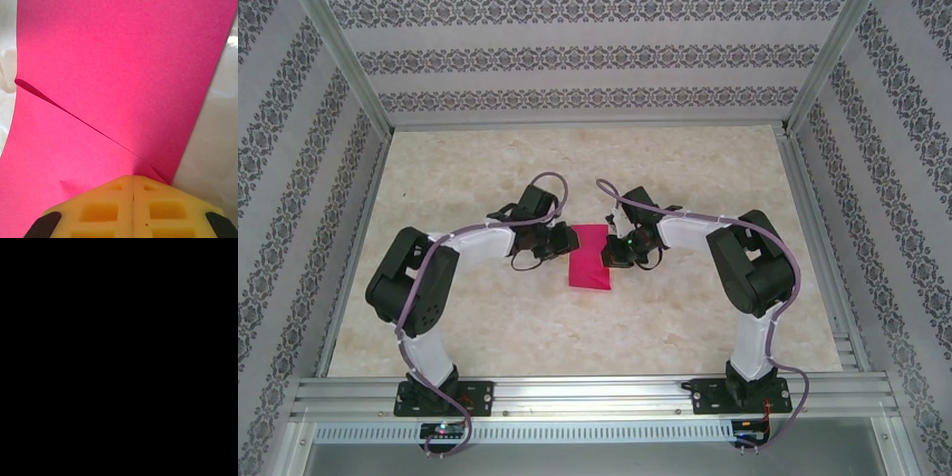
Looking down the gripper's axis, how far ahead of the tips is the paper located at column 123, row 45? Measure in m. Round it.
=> roughly 0.01 meters
